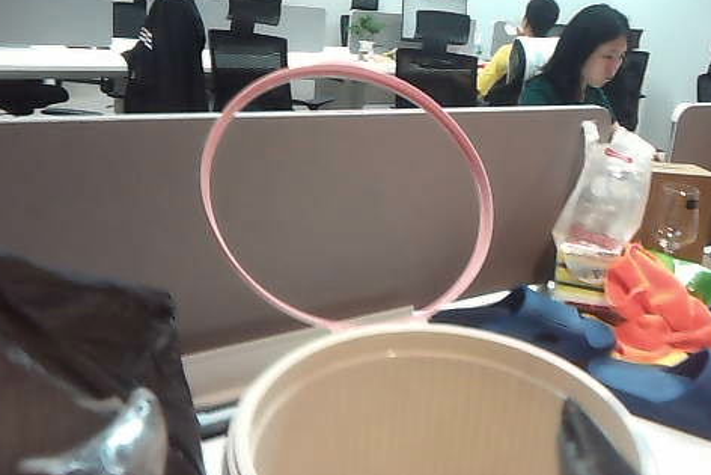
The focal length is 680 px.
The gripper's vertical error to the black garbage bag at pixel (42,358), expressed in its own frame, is 0.179 meters down.
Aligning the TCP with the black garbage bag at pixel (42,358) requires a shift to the left.
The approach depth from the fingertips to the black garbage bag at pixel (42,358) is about 0.185 meters.
